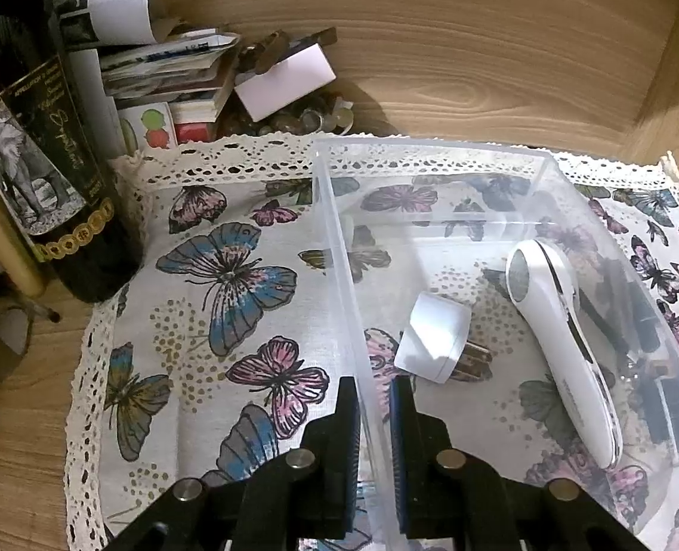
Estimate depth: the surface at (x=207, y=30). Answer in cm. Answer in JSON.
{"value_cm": 22.4}
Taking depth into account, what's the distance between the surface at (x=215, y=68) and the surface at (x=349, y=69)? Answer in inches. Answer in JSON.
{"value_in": 6.1}
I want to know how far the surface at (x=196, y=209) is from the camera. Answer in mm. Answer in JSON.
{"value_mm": 256}
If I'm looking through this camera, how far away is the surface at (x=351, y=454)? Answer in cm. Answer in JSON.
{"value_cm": 8.2}
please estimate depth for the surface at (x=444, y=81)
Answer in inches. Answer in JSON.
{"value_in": 13.2}
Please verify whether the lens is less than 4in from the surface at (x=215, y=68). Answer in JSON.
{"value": false}
